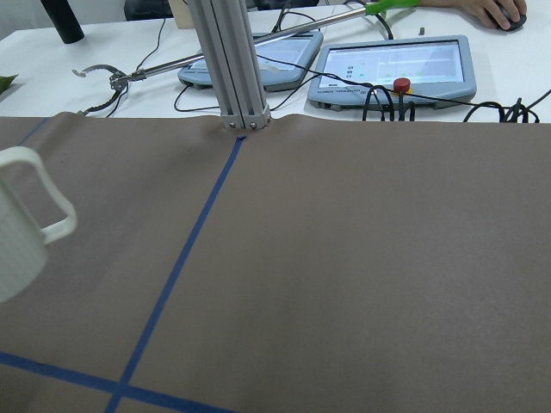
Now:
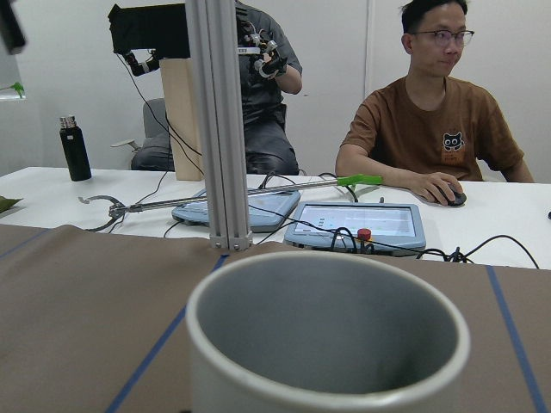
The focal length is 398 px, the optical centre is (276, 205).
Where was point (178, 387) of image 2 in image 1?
[208, 304]
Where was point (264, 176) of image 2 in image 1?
[278, 13]
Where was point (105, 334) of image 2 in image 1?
[126, 245]
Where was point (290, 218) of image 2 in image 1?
[312, 70]
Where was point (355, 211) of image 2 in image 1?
[389, 52]
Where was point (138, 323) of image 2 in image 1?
[157, 230]
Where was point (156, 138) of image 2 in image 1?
out of view
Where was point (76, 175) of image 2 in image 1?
[66, 37]
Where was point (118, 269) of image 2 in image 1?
[127, 164]
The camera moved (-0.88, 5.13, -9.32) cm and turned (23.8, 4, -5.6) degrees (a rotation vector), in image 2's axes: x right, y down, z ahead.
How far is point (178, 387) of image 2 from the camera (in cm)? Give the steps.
Match in image 1: (208, 304)
Lens distortion: small
Corrected for the turn = (208, 304) rotated by (-23.8, -4, 5.6) degrees = (139, 506)
Disparity in y = 506 - 387 = 119 px
Pixels from centre = 506 - 205 = 301 px
Depth = (focal length * move down - pixels from centre * move ahead) / disparity = (398 * 5.13 - 301 * (-9.32)) / 119 = (2041.74 - (-2805.32)) / 119 = 4847.06 / 119 = 40.7 cm
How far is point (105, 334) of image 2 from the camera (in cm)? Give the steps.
Match in image 1: (126, 245)
Lens distortion: small
Corrected for the turn = (126, 245) rotated by (-23.8, -4, 5.6) degrees = (57, 415)
Disparity in y = 415 - 334 = 81 px
Pixels from centre = 415 - 205 = 210 px
Depth = (focal length * move down - pixels from centre * move ahead) / disparity = (398 * 5.13 - 210 * (-9.32)) / 81 = (2041.74 - (-1957.2)) / 81 = 3998.94 / 81 = 49.4 cm
